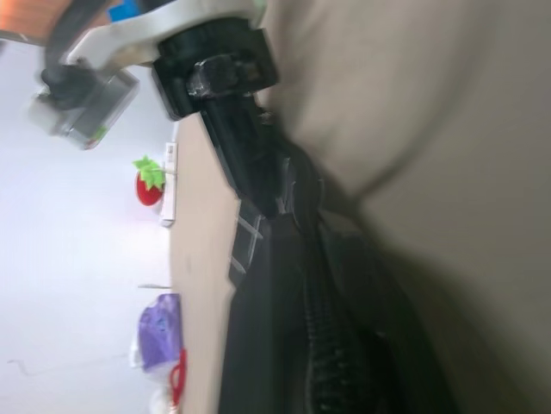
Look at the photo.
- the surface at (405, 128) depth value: 12 cm
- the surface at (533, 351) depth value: 7 cm
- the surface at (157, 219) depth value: 83 cm
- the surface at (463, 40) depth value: 10 cm
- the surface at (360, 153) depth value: 14 cm
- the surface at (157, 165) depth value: 77 cm
